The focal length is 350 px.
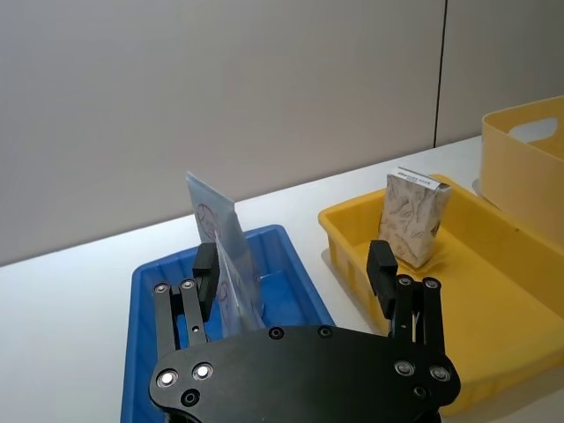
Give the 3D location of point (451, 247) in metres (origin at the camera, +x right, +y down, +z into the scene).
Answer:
(0.220, 0.044, 0.444)

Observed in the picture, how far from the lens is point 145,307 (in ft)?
1.225

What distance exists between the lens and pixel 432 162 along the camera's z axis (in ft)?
2.133

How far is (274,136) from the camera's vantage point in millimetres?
565

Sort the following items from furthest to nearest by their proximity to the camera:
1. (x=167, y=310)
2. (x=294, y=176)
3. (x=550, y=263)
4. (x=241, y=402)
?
(x=294, y=176), (x=550, y=263), (x=167, y=310), (x=241, y=402)

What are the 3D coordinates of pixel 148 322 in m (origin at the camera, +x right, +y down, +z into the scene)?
(-0.140, 0.116, 0.364)

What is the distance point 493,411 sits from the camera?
29.1 centimetres

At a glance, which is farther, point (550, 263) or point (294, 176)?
point (294, 176)

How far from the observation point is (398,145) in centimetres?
66.5

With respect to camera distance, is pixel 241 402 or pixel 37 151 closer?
pixel 241 402

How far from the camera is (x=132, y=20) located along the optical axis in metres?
0.416

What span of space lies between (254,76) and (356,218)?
253 mm

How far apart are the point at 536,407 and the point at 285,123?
0.459 metres

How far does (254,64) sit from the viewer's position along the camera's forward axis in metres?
0.494

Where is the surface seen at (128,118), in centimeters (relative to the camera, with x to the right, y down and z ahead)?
(-20.9, -12.9, 47.2)

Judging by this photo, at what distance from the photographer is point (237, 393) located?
0.343 feet

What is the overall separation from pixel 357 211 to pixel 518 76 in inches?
19.76

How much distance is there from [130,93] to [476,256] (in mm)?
490

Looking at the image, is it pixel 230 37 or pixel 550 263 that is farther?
pixel 230 37

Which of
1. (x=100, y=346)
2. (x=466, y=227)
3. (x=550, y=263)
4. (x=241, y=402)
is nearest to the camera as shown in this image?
(x=241, y=402)

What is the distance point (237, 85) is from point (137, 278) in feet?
0.979

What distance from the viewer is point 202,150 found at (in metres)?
0.533

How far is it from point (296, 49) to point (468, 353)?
44.1 centimetres
